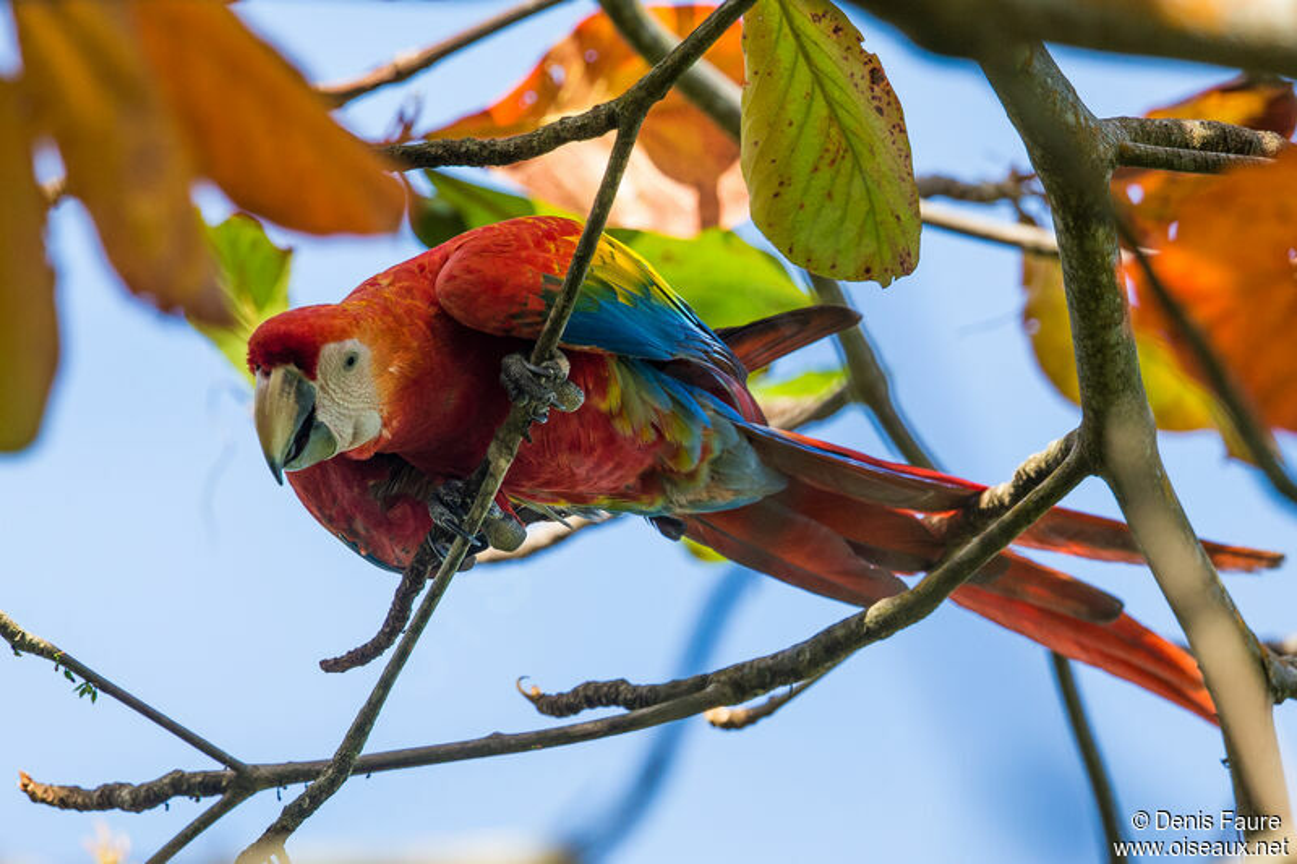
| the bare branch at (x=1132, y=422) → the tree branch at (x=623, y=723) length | 38 cm. |
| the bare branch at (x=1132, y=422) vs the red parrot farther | The red parrot. |
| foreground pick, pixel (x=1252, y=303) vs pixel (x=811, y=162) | Pixel (x=1252, y=303). |
